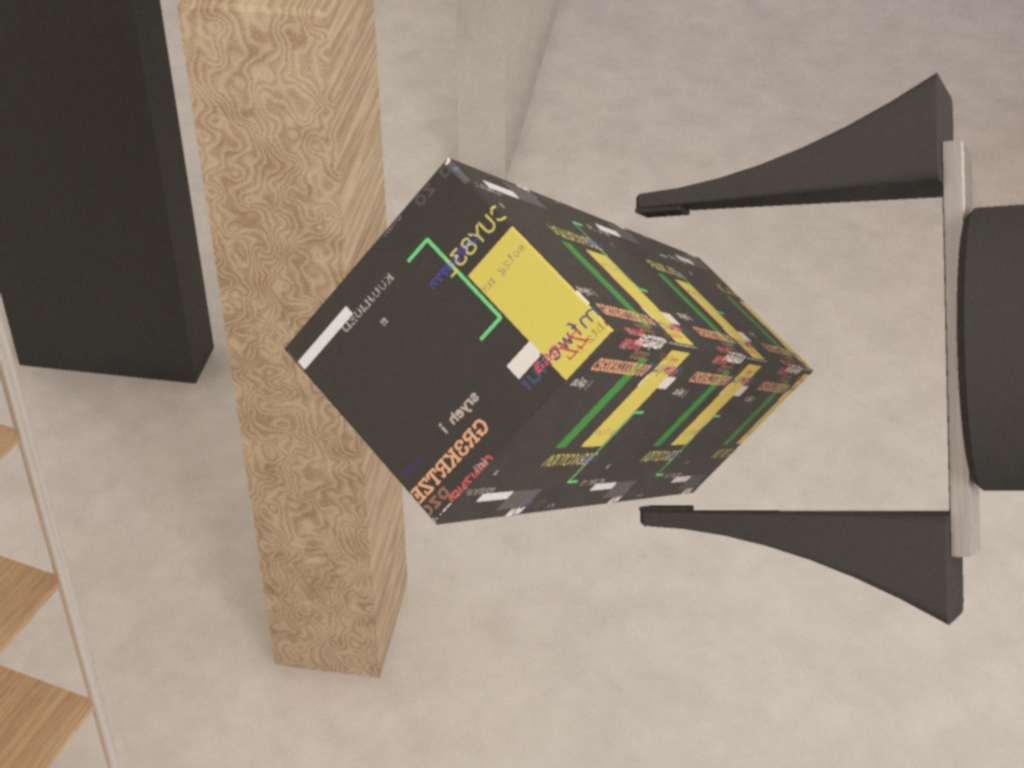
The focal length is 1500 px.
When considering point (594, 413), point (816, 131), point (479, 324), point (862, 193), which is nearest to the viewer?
point (479, 324)

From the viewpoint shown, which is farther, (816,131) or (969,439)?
(816,131)

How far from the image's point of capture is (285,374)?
145.6 cm

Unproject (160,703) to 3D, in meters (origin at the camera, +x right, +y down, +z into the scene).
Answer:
(-0.401, 0.364, 1.706)

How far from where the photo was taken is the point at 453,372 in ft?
1.19

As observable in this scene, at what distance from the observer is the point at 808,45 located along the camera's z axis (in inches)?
116.74

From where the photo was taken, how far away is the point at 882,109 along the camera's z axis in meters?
0.42

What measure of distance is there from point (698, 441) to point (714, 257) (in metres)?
1.92

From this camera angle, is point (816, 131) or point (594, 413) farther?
point (816, 131)

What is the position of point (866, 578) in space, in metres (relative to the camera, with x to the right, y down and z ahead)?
(0.099, 0.054, 0.417)

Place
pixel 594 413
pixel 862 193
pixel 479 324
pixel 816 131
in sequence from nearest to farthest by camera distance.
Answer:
pixel 479 324 → pixel 594 413 → pixel 862 193 → pixel 816 131

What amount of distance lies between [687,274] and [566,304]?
6.56 inches

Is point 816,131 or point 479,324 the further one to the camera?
point 816,131

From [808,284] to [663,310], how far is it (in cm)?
197.4

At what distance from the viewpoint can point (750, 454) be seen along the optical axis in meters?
2.04

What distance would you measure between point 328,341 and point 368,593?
129.2 cm

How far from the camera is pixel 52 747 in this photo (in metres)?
1.27

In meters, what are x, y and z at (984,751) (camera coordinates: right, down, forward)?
(0.524, 0.408, 1.659)

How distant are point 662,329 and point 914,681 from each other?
1.45 m

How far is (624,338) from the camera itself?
35.5 centimetres

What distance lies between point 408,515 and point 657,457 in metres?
1.48

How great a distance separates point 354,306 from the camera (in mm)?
373

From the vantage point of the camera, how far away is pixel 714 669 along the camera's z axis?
5.732ft
